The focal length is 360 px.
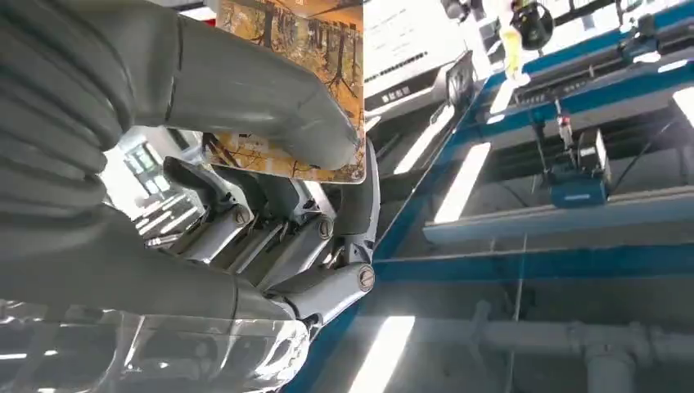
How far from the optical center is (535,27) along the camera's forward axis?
144.9cm

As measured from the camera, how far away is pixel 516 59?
5.008 feet

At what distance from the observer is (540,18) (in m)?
1.424

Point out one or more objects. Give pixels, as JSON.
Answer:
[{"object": "tree-printed card", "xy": [303, 48]}]
